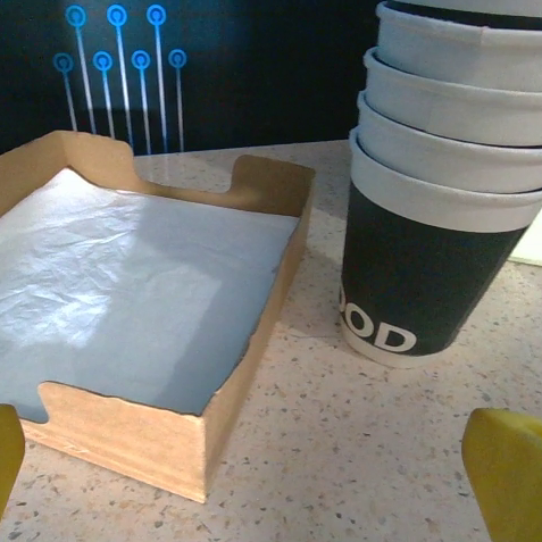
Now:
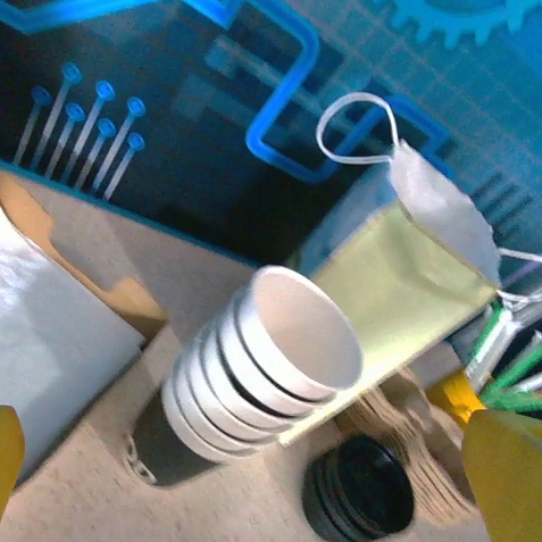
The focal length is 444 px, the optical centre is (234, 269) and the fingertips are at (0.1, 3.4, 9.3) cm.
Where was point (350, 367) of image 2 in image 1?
out of view
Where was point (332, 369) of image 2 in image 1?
out of view
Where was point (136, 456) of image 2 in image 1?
[372, 322]
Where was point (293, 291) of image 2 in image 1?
out of view
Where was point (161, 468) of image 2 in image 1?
[424, 310]
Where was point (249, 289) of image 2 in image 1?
out of view
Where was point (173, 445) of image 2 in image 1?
[431, 251]
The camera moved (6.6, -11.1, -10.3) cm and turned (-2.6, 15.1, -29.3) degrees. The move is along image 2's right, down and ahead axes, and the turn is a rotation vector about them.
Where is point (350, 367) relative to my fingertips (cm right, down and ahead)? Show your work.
Same point in image 1: out of view, so can't triangulate
Depth by eye ≈ 27.2 cm
Right of the camera = (x - centre x) × depth / focal length = (350 - 234) × 27.2 / 444 = 7.1 cm
Down from the camera = (y - centre y) × depth / focal length = (367 - 269) × 27.2 / 444 = 6.0 cm
From the fingertips = (right, down, depth) - fingertips = (7.1, 6.0, 27.2) - (0.1, 3.4, 9.3) = (7.0, 2.6, 17.9) cm
Between the fingers? no
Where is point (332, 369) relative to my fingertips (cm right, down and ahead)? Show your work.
Same point in image 1: out of view, so can't triangulate
Depth by eye ≈ 27.9 cm
Right of the camera = (x - centre x) × depth / focal length = (332 - 234) × 27.9 / 444 = 6.2 cm
Down from the camera = (y - centre y) × depth / focal length = (369 - 269) × 27.9 / 444 = 6.3 cm
From the fingertips = (right, down, depth) - fingertips = (6.2, 6.3, 27.9) - (0.1, 3.4, 9.3) = (6.1, 2.9, 18.6) cm
Between the fingers? no
